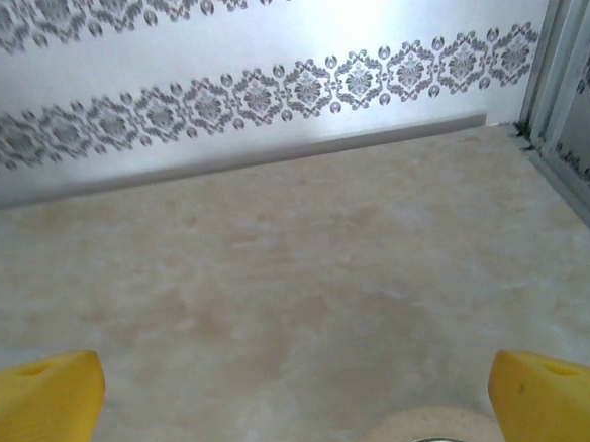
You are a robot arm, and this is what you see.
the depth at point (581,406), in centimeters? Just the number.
6.6
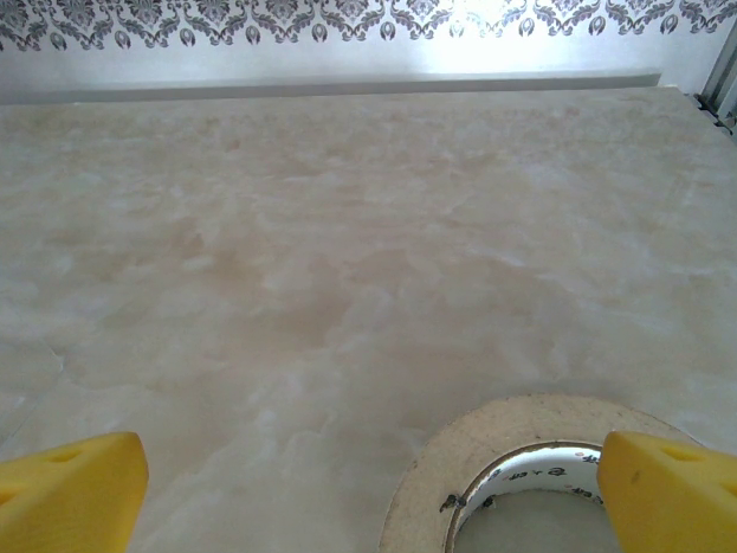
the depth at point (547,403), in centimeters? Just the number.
15.6
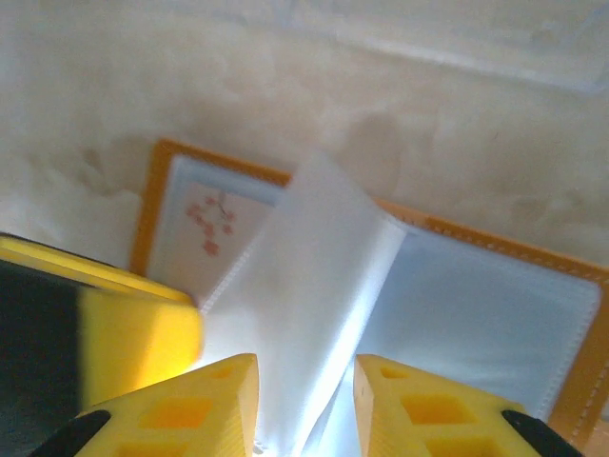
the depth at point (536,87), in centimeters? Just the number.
10.6
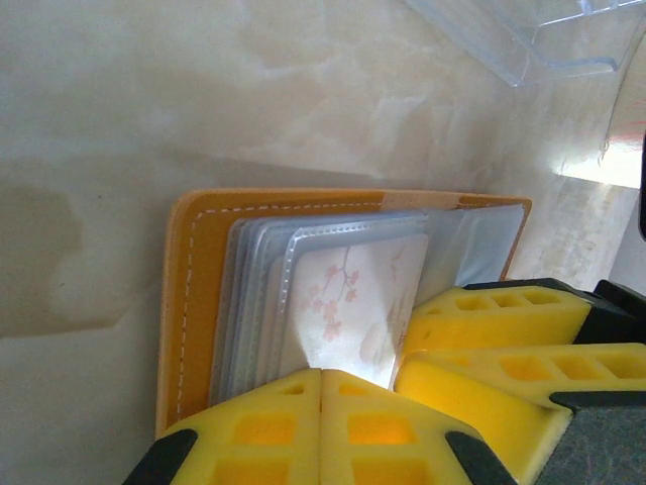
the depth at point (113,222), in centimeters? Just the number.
6.3
